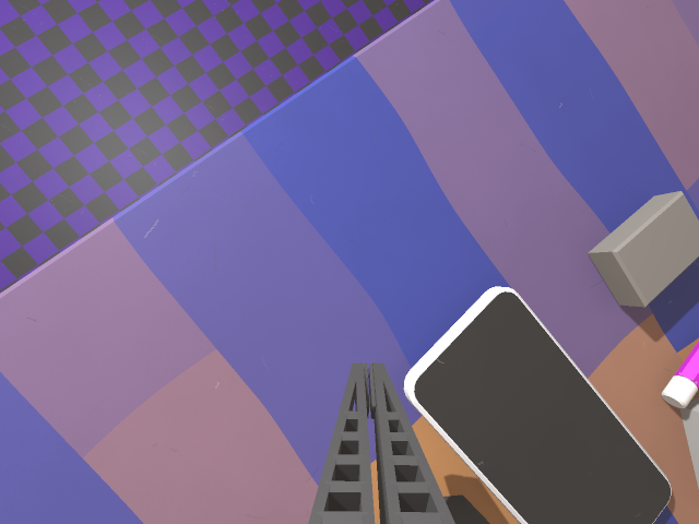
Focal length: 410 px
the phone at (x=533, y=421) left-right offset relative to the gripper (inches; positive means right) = +3
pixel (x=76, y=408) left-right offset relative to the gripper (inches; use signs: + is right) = -4
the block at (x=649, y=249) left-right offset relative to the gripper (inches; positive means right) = +5
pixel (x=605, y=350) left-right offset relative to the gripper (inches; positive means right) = +5
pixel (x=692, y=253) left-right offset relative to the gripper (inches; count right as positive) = +6
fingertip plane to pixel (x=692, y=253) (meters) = 0.08
